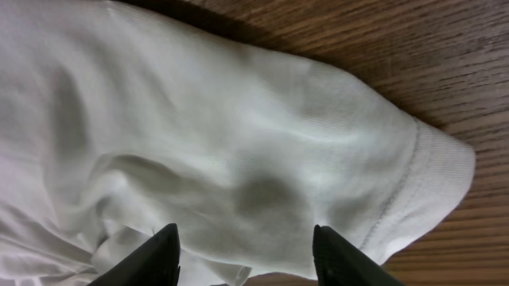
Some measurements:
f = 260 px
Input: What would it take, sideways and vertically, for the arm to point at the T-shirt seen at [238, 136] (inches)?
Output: 0.2 in left / 1.3 in up
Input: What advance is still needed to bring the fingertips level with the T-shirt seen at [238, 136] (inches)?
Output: about 0.8 in
